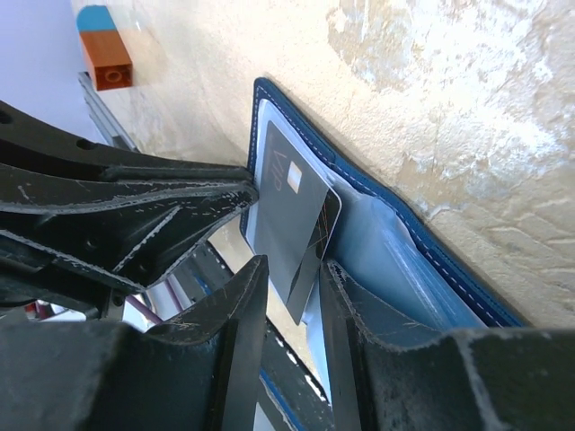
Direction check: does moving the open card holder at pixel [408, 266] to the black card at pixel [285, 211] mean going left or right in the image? left
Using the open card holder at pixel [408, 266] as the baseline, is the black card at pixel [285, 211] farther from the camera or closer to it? farther
